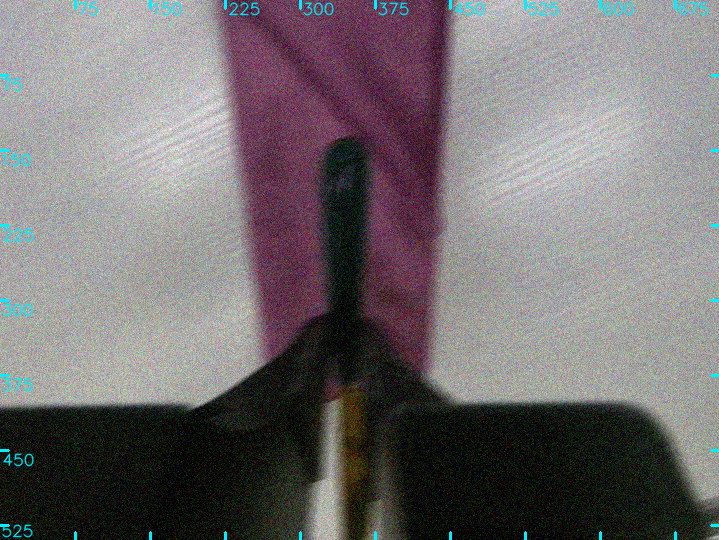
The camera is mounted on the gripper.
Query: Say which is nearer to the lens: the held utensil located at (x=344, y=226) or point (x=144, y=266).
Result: The held utensil located at (x=344, y=226).
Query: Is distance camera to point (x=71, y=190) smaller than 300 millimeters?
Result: Yes.
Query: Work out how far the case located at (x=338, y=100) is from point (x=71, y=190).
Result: 129 millimeters.
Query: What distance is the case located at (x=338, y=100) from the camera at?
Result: 164 millimeters.
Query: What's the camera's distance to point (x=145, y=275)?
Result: 214 millimeters.
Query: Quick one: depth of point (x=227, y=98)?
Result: 182 millimeters.
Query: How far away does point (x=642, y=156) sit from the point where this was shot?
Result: 195 millimeters.
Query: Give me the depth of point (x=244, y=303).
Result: 221 millimeters.
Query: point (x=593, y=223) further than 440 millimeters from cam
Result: No.
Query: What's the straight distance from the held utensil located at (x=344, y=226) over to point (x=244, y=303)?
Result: 110 millimeters.
